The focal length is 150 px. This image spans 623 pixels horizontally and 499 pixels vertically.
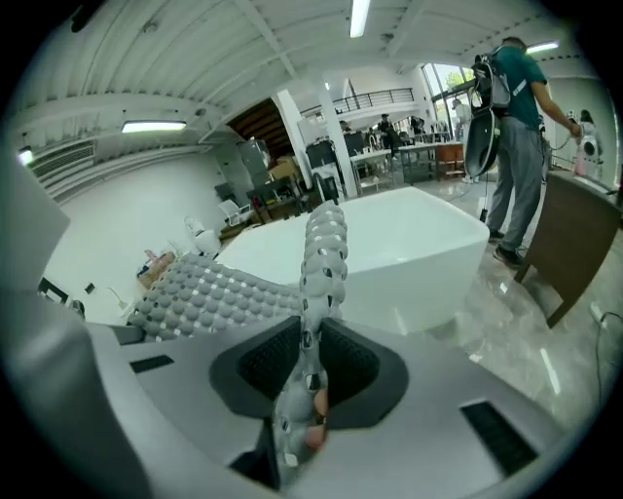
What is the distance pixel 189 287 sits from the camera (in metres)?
0.229

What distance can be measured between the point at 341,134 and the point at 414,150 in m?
1.465

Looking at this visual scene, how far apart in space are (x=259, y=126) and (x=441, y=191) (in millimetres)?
4356

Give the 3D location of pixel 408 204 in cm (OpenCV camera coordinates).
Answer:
(56.3, -25.0, 75.0)

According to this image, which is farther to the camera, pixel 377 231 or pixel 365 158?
pixel 365 158

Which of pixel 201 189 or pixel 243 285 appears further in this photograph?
pixel 201 189

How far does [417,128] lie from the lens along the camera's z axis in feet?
13.776

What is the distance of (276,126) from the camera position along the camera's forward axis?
320.7 centimetres

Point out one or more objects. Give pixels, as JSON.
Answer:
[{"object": "person", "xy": [511, 145]}]

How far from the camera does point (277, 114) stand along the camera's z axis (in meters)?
2.851

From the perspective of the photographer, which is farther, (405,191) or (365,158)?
(365,158)

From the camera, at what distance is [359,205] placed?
957 millimetres

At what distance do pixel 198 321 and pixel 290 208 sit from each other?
10.805 feet

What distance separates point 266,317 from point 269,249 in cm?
56.0

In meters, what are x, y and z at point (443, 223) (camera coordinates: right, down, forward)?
(0.560, -0.100, 0.498)

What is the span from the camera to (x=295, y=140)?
280.1 cm

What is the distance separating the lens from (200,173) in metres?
3.231

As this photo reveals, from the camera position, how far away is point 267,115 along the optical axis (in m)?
2.861
